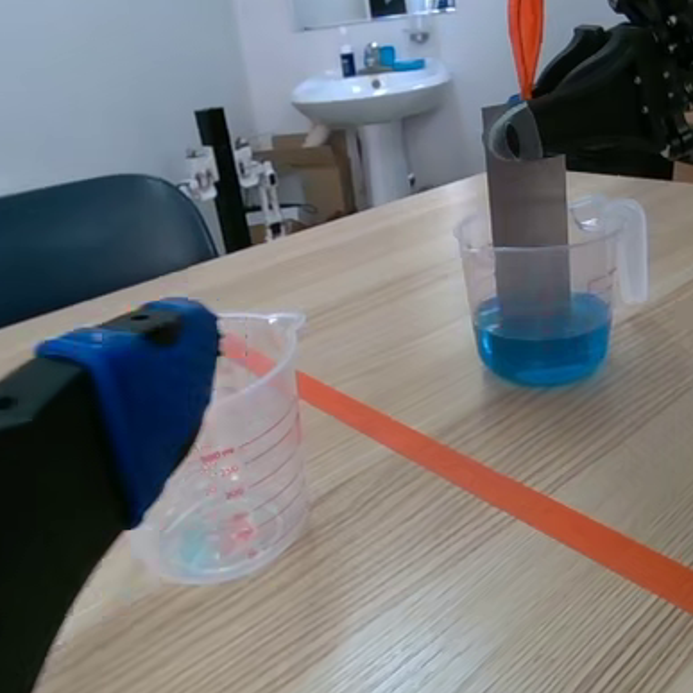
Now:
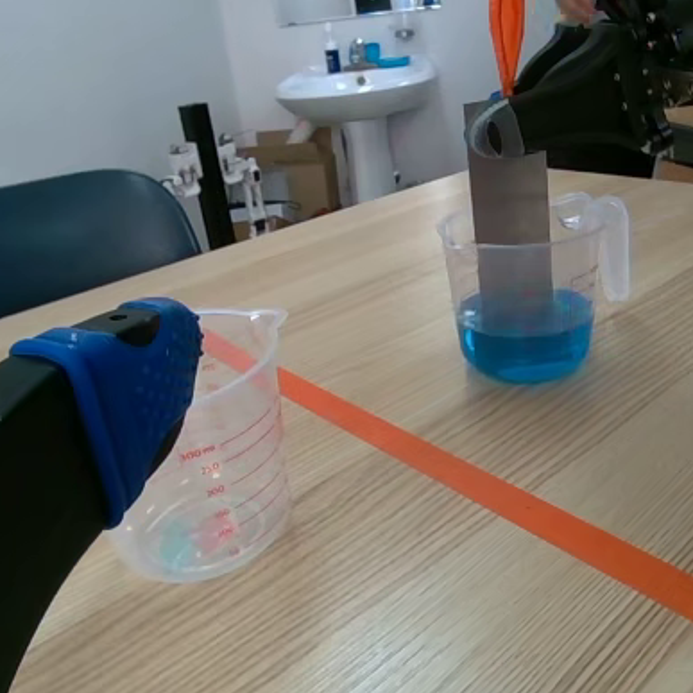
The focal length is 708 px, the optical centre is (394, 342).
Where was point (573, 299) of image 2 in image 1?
[591, 302]
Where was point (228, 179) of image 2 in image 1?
[244, 183]
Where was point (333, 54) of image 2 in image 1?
[349, 58]
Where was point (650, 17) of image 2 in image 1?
[672, 20]
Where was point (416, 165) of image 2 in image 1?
[431, 168]
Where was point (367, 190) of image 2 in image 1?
[383, 193]
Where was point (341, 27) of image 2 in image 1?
[356, 31]
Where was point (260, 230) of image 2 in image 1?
[276, 233]
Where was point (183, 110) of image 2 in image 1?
[199, 114]
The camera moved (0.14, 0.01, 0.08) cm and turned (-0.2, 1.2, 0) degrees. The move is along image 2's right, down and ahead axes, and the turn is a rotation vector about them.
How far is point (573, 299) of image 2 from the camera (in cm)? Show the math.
Match in image 1: (591, 302)
Lens distortion: small
With the camera's turn undone = (591, 302) rotated by (0.2, -1.2, 0) degrees = (575, 300)
Disparity in x = 575 − 573 = 2 px, too small to triangulate
Depth by eye ≈ 38.2 cm
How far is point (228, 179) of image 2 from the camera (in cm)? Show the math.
Match in image 1: (244, 183)
Lens distortion: small
With the camera's turn undone = (244, 183) rotated by (0.2, -1.2, 0) degrees = (228, 180)
Disparity in y = 180 − 179 = 1 px, too small to triangulate
Depth by eye ≈ 209.4 cm
